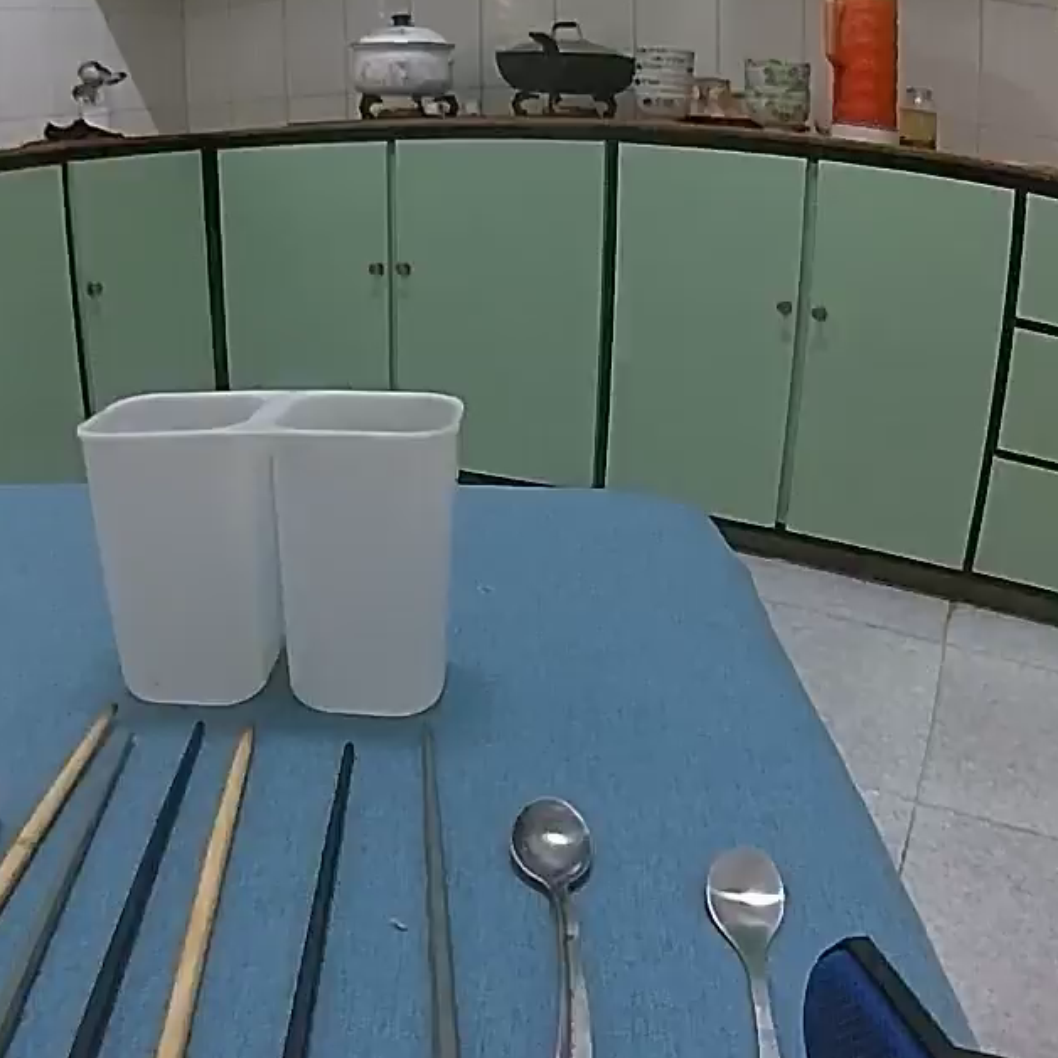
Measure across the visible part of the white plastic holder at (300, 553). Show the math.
True size ≈ 14.5 cm
Opposite edges: (95, 542), (452, 558)
Size in pixels = sqrt((452 - 95)^2 + (558 - 542)^2) = 357 px
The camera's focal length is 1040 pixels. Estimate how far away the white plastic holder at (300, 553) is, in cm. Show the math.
Depth = focal length * true size / size in pixels = 1040 * 14.5 / 357 = 42.2 cm
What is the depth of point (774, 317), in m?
1.652
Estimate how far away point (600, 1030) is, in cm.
27.6
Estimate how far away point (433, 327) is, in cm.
202.7
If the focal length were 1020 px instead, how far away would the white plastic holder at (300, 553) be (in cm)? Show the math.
Depth = focal length * true size / size in pixels = 1020 * 14.5 / 357 = 41.4 cm
